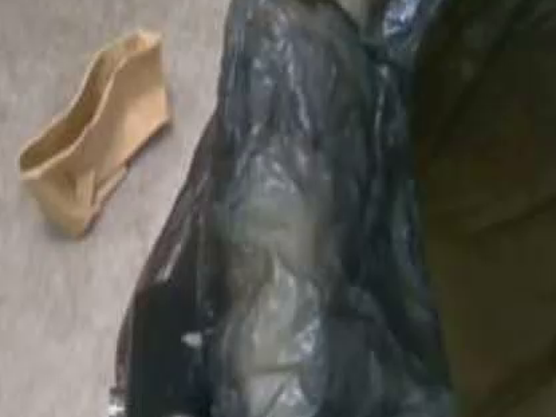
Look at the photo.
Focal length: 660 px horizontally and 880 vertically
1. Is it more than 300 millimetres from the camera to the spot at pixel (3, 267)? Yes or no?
yes
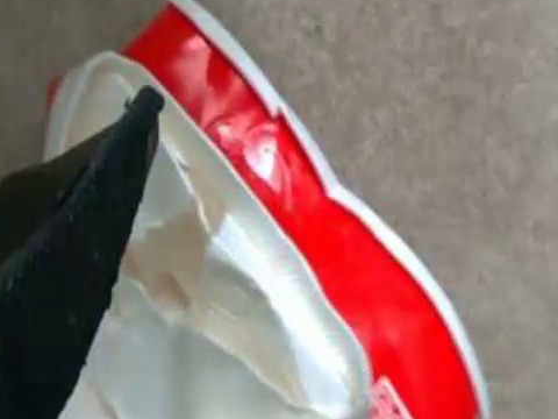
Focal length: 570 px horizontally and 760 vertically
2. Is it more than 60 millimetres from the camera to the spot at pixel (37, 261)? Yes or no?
yes
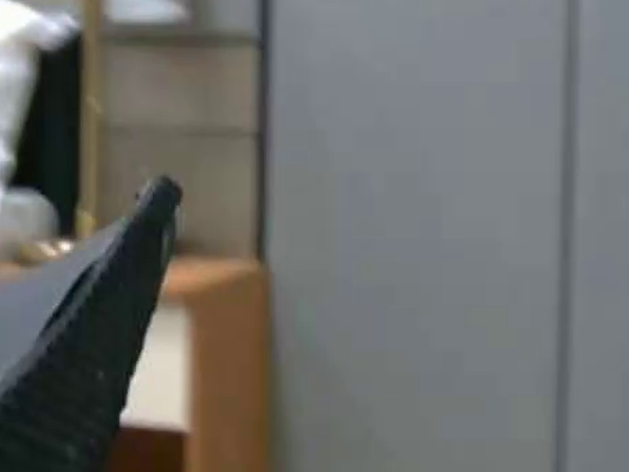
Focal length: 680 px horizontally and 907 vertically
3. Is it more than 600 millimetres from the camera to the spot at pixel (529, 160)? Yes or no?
yes
